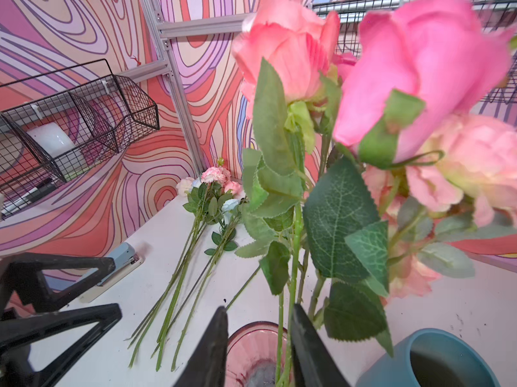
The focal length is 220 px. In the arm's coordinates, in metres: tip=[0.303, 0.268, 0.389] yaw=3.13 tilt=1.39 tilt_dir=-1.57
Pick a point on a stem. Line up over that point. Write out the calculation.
Stem: at (232, 302)
Going straight down, the gripper lands: below the image
Error right in the image ≈ -0.094 m
Error up in the image ≈ 0.203 m
Image right, in the arm's axes = (cos(yaw), sin(yaw)) = (cos(3.13), sin(3.13)) = (-1.000, 0.012)
Image up, in the arm's axes = (-sin(yaw), cos(yaw)) = (-0.012, -1.000)
Move = error right · image right + error up · image up = -0.094 · (-1.000, 0.012) + 0.203 · (-0.012, -1.000) = (0.092, -0.204) m
Goal = tip + move = (0.303, 0.268) + (0.092, -0.204) = (0.395, 0.064) m
Length of the move = √(0.092² + (-0.204)²) = 0.224 m
Already lined up (within 0.02 m)? 0.224 ≥ 0.02, so no
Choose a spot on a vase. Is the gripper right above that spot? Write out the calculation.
Vase: at (434, 359)
Going straight down, the gripper lands: below the image
Error right in the image ≈ 0.174 m
Error up in the image ≈ 0.042 m
Image right, in the arm's axes = (cos(yaw), sin(yaw)) = (cos(3.13), sin(3.13)) = (-1.000, 0.012)
Image up, in the arm's axes = (-sin(yaw), cos(yaw)) = (-0.012, -1.000)
Move = error right · image right + error up · image up = 0.174 · (-1.000, 0.012) + 0.042 · (-0.012, -1.000) = (-0.175, -0.040) m
Goal = tip + move = (0.303, 0.268) + (-0.175, -0.040) = (0.128, 0.228) m
Length of the move = √((-0.175)² + (-0.040)²) = 0.180 m
Lined up (within 0.02 m)? 0.180 ≥ 0.02, so no
